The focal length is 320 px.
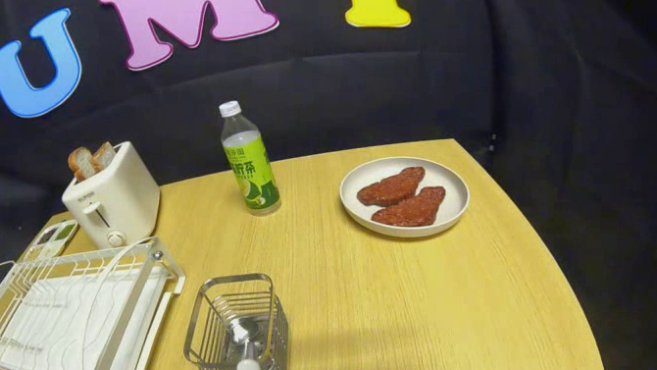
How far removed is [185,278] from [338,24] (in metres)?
0.660

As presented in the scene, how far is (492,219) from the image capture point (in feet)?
1.418

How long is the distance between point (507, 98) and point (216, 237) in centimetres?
84.0

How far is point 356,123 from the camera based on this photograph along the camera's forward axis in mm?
776

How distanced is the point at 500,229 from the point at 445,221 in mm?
86

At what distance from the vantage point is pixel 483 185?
0.514m

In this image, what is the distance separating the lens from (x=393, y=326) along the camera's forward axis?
0.303 m

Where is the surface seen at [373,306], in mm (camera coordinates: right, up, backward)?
(54, -150, -330)

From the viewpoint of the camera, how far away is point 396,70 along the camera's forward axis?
719 millimetres

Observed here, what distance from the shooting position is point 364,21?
2.101 feet

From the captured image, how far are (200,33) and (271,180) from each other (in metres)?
0.424

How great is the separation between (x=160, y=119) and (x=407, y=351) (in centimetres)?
72.4

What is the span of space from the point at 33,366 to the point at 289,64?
2.707 feet

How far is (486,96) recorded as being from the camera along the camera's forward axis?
794 millimetres

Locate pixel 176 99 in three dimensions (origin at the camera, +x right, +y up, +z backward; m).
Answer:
(-0.328, 0.242, -0.660)

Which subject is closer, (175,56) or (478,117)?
(175,56)

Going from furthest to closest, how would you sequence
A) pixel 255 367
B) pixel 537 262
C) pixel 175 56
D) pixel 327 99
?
1. pixel 327 99
2. pixel 175 56
3. pixel 537 262
4. pixel 255 367

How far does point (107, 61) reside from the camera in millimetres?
563

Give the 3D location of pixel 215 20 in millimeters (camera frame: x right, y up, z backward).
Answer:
(-209, 425, -578)

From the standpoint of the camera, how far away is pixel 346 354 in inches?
10.93

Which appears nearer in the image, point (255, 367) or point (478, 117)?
point (255, 367)

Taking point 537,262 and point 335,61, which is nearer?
point 537,262

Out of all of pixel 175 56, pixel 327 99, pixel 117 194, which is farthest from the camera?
pixel 327 99
